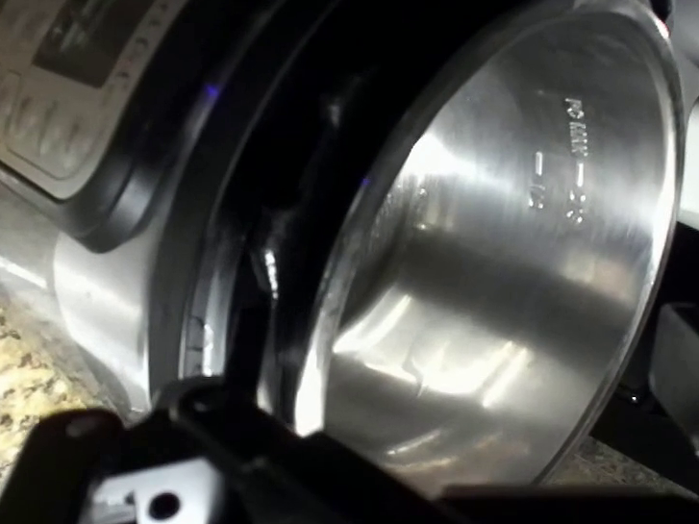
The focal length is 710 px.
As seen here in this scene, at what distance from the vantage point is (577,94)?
27.0cm

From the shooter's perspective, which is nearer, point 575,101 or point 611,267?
point 575,101

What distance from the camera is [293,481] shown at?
3.52 inches

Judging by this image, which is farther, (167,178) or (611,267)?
(611,267)

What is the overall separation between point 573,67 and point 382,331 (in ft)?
0.502

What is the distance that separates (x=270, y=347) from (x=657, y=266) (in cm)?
19.6

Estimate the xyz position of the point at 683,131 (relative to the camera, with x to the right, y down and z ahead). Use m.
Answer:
(0.123, -0.048, 0.262)

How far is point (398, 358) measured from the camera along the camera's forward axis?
337 millimetres

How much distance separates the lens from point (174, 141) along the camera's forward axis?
163mm

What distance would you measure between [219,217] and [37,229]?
0.268ft

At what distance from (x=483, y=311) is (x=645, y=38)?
14.7 cm

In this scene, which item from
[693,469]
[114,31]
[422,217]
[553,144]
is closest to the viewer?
[114,31]

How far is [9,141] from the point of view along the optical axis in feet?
0.663

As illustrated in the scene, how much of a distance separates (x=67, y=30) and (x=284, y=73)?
0.078 m

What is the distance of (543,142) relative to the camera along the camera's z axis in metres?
0.301

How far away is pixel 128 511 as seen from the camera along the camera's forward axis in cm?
11.0

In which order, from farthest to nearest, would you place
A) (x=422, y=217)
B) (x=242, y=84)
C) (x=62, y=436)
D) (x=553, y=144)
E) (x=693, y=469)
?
(x=693, y=469)
(x=422, y=217)
(x=553, y=144)
(x=242, y=84)
(x=62, y=436)

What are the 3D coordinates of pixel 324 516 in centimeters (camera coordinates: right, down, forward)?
(-0.3, 3.0, 8.4)

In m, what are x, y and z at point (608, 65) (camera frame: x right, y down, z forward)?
(0.088, -0.067, 0.242)

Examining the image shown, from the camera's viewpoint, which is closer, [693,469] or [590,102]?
[590,102]

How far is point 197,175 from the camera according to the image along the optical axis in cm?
16.1

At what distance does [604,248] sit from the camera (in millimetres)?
303

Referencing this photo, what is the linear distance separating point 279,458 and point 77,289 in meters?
0.125
